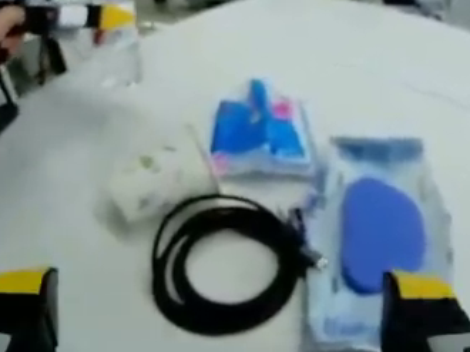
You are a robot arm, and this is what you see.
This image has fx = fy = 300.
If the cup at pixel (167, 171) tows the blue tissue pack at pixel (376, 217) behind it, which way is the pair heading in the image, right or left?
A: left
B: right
A: left
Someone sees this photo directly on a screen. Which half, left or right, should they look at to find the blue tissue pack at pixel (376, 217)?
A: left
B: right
B: right
